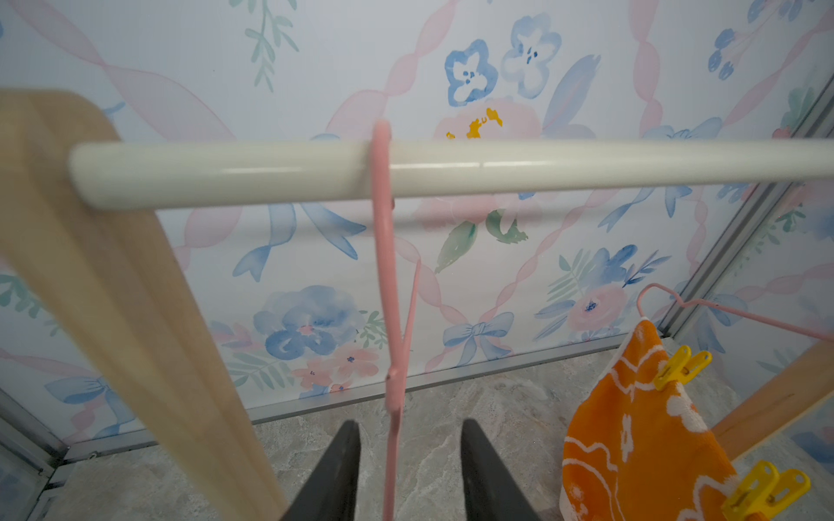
Given the gripper's current pointing direction, how far ahead of the fingertips is the orange towel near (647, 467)? Round it.
About 11 cm along the axis.
Give the two-axis move, ignoring depth, that centers the gripper on the orange towel. Round it.
Jog 24 cm to the right and 22 cm down.
right shift needed to reach the yellow clothespin near (684, 366)? (Y/N)
Y
how far forward along the tool axis is the yellow clothespin near (684, 366) relative to the finger tips
Round it.
15 cm forward.
